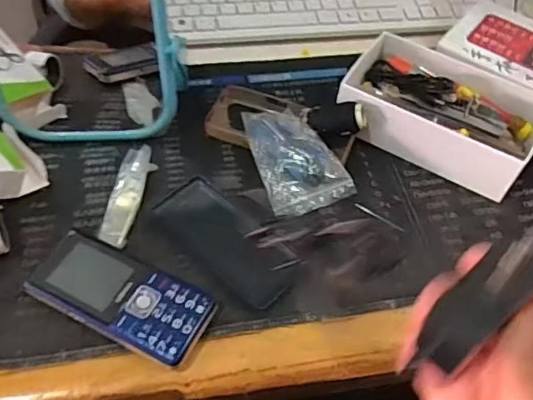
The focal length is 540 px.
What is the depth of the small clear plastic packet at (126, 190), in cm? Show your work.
Edge pixels: (148, 145), (107, 244)
Physical size across the view ≈ 8.8 cm
Apparent size = √((148 − 107)² + (244 − 145)²) = 107 px
Distance = focal length × physical size ÷ apparent size = 540 × 8.8 ÷ 107 = 44.4 cm
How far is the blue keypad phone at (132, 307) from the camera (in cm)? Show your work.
Edge pixels: (41, 262), (200, 337)
Physical size across the view ≈ 12.6 cm
Apparent size = √((200 − 41)² + (337 − 262)²) = 176 px
Distance = focal length × physical size ÷ apparent size = 540 × 12.6 ÷ 176 = 38.7 cm
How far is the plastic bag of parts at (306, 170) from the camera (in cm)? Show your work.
Edge pixels: (265, 112), (303, 214)
Physical size across the view ≈ 9.5 cm
Apparent size = √((303 − 265)² + (214 − 112)²) = 109 px
Distance = focal length × physical size ÷ apparent size = 540 × 9.5 ÷ 109 = 47.1 cm
